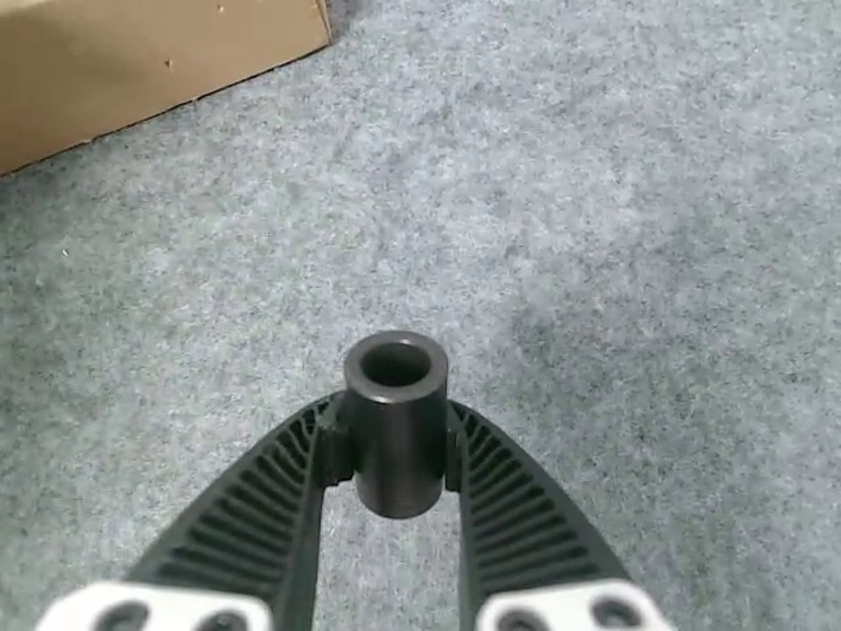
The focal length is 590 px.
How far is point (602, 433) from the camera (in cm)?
20.8
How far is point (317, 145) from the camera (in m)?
0.257
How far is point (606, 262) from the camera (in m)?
0.228
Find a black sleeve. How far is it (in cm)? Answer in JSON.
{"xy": [394, 421], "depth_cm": 11.1}
